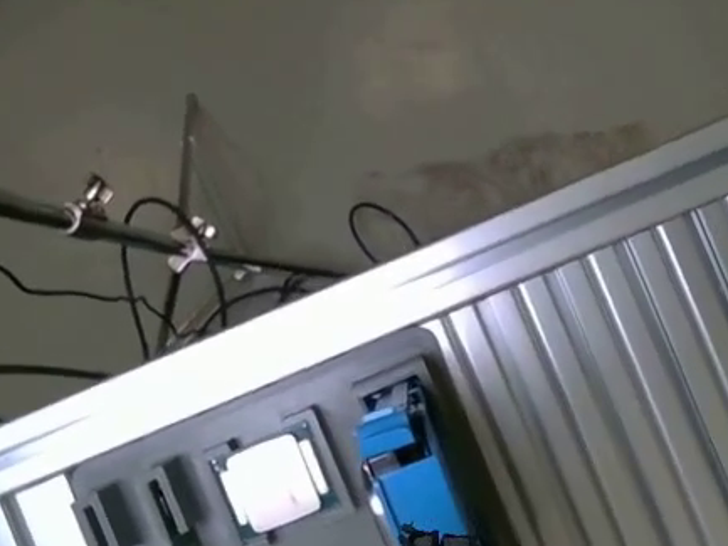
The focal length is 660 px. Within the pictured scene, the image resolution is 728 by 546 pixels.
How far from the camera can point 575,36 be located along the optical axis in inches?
47.31

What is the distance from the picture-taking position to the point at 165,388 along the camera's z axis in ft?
1.168

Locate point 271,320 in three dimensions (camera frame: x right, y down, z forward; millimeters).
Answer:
(-49, 26, 355)

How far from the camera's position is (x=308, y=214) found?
1.206m

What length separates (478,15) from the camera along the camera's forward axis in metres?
1.218

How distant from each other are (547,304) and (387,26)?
998 millimetres

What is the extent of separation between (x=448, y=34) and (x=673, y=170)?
95.0 centimetres

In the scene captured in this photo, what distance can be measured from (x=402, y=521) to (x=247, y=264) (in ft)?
2.706

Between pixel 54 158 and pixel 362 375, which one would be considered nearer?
pixel 362 375

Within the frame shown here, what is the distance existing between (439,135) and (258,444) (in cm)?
95.4

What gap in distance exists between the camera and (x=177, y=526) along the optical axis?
0.323 metres

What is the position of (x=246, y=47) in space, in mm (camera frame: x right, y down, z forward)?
(-215, -412, 1242)

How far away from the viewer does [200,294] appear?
3.651 feet

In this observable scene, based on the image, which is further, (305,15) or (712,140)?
(305,15)

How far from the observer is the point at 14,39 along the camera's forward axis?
1276 mm

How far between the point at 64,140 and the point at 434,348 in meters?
1.121

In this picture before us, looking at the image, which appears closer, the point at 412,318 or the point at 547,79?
the point at 412,318

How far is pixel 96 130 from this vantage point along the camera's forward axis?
1251mm

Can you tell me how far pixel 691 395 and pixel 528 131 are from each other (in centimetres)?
91.8

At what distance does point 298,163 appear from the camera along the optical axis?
47.84 inches

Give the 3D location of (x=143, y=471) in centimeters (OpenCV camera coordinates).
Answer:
(-11.6, 10.5, 34.6)
